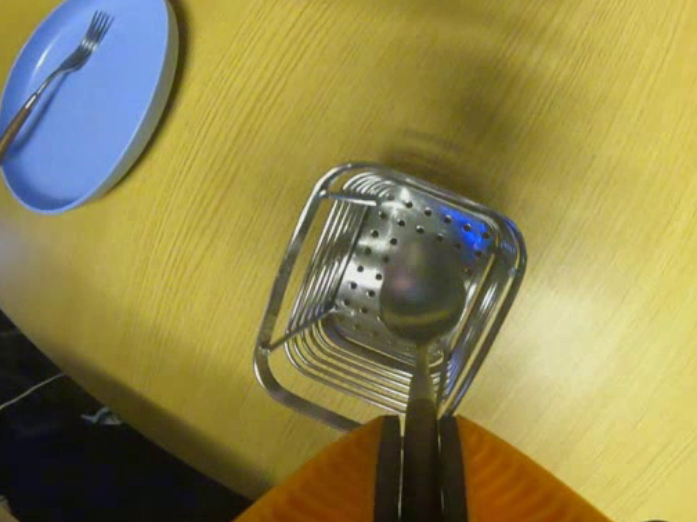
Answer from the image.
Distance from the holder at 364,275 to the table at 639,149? 166 millimeters.
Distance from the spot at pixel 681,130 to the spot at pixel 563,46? 85 millimeters.
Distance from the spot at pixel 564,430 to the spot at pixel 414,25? 280 millimeters.
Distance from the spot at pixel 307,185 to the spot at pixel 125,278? 157 millimeters.
